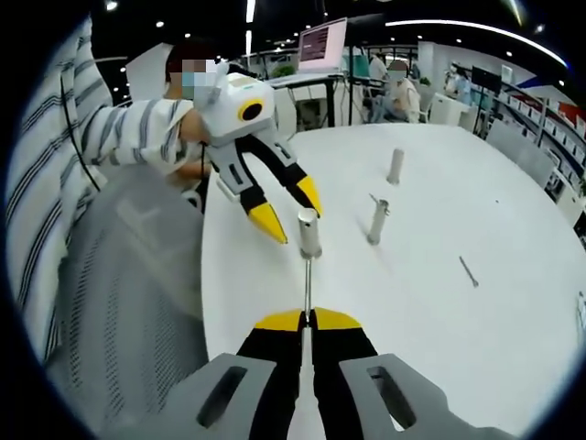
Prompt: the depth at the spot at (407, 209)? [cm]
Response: 27.6 cm

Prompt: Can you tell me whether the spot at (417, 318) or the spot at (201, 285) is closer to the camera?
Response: the spot at (417, 318)

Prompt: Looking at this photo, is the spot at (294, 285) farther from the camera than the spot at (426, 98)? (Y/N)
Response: N

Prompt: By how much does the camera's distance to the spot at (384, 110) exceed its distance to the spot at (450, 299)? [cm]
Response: 152.9 cm

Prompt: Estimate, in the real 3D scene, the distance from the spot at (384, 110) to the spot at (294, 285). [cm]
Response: 215.5 cm

